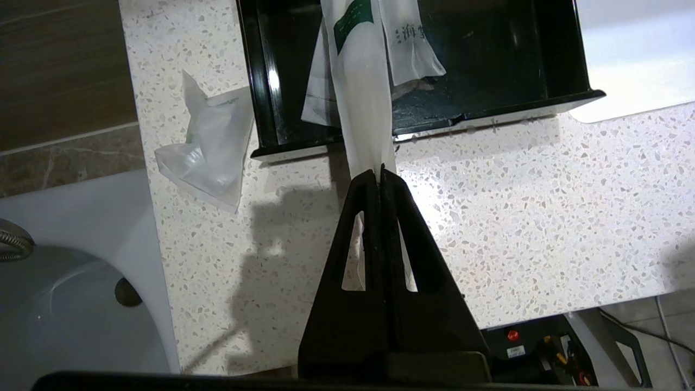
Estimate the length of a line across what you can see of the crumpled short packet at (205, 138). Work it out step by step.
Physical size ~ 7.2 cm
Opposite edges: (192, 195), (215, 95)
Apparent size = sqrt((215 - 192)**2 + (195 - 95)**2) = 103 px
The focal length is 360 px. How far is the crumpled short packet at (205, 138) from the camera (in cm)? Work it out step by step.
Distance from the camera = focal length * physical size / apparent size = 360 * 7.2 / 103 = 25.2 cm
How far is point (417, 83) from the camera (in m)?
0.24
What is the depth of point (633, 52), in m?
0.26
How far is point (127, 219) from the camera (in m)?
0.50
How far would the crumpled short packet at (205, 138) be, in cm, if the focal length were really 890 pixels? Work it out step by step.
Distance from the camera = focal length * physical size / apparent size = 890 * 7.2 / 103 = 62.2 cm
